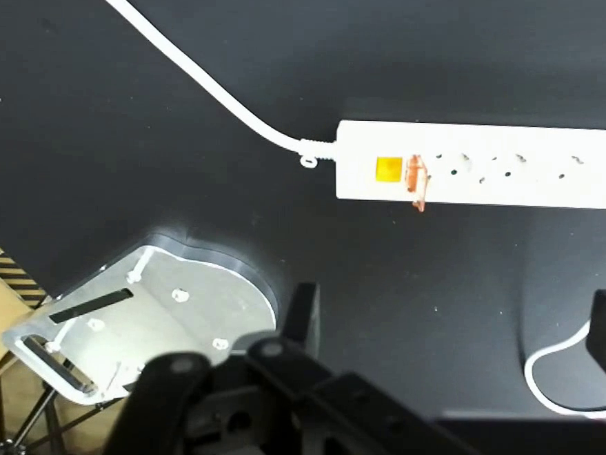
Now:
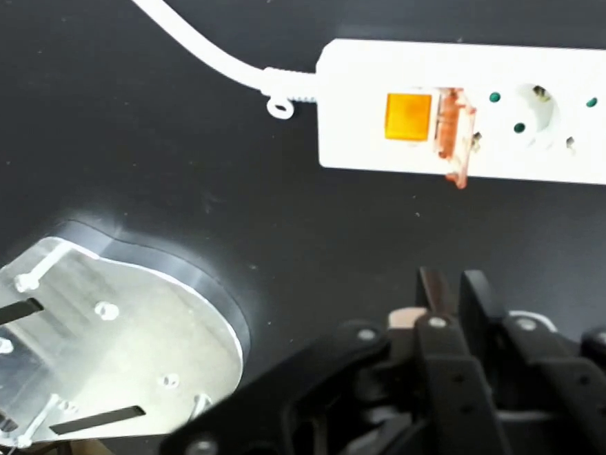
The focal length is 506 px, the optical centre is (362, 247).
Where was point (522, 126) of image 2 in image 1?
[455, 171]
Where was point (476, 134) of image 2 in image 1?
[429, 176]
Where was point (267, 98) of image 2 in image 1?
[300, 156]
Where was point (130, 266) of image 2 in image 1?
[201, 263]
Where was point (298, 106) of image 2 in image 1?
[320, 160]
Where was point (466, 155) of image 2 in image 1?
[423, 190]
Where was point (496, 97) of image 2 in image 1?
[439, 156]
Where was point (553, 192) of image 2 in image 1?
[478, 206]
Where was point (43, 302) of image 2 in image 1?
[133, 291]
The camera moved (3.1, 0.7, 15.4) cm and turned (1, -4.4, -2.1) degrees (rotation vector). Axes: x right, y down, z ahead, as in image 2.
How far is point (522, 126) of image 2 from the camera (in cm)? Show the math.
Same point in image 1: (455, 171)
Lens distortion: small
With the camera's turn undone = (455, 171) rotated by (-1, 4.4, 2.1) degrees = (498, 183)
Disparity in y = 183 - 126 = 57 px
Pixels from centre = 183 - 247 = -64 px
Depth = (focal length × move down - pixels from centre × move ahead) / disparity = (506 × 0.7 - (-64) × 15.4) / 57 = (354.2 - (-985.6)) / 57 = 1339.8 / 57 = 23.5 cm
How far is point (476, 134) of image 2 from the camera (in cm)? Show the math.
Same point in image 1: (429, 176)
Lens distortion: small
With the camera's turn undone = (429, 176) rotated by (-1, 4.4, 2.1) degrees = (471, 187)
Disparity in y = 187 - 134 = 53 px
Pixels from centre = 187 - 247 = -60 px
Depth = (focal length × move down - pixels from centre × move ahead) / disparity = (506 × 0.7 - (-60) × 15.4) / 53 = (354.2 - (-924)) / 53 = 1278.2 / 53 = 24.1 cm
